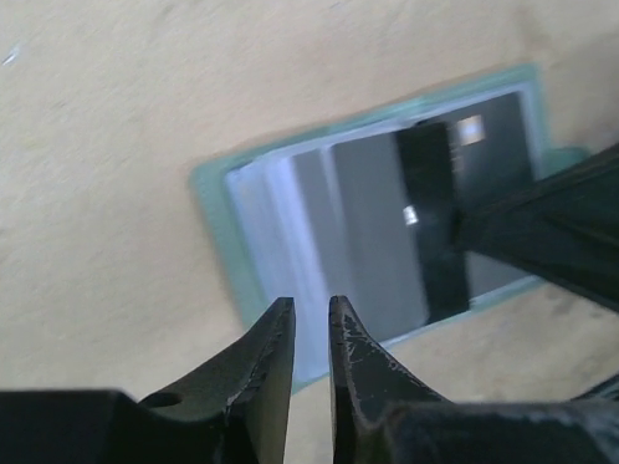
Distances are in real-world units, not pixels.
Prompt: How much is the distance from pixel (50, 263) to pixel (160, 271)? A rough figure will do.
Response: roughly 4 centimeters

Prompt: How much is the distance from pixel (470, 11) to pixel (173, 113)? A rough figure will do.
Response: roughly 13 centimeters

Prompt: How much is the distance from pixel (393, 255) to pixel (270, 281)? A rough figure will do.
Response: roughly 6 centimeters

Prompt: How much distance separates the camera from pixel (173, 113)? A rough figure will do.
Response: roughly 18 centimeters

